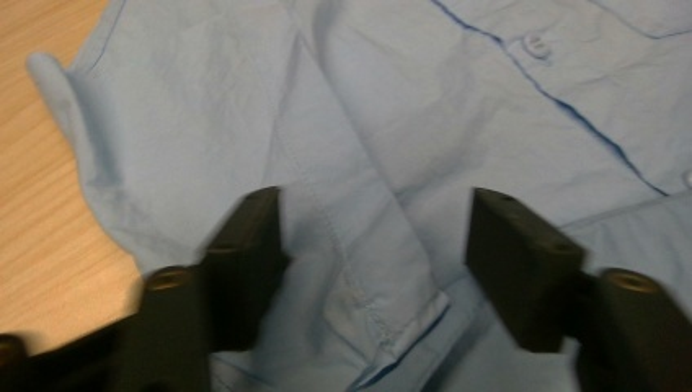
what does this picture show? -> a light blue button-up shirt lying on a wooden surface, with a dark gripper's two fingers open over it.
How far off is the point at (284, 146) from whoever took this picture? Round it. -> 0.12 meters
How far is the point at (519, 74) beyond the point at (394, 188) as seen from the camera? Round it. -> 0.03 meters
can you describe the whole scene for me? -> a light blue shirt is spread out with some wrinkles and folds, and a button shows near the top right. it's lying on a light wood-look surface that shows along the left side. two blurry black gripper fingers reach in from the bottom corners, with a gap between them.
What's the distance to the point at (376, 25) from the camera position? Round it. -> 0.16 meters
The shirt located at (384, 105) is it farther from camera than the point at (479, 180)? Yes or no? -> yes
